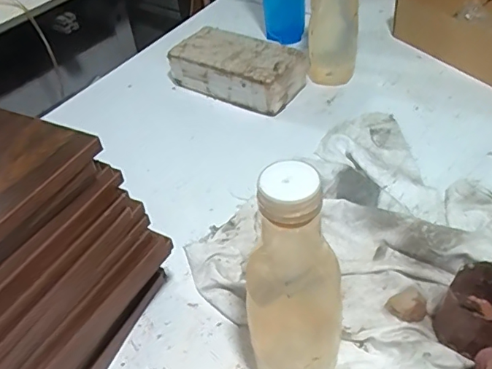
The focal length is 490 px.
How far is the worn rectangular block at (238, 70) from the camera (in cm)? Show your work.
Edges: (169, 50), (303, 87)
Real size ≈ 22.2 cm
Apparent size = √((303 - 169)² + (87 - 50)²) = 139 px
Distance = focal length × real size / apparent size = 490 × 22.2 / 139 = 78.3 cm
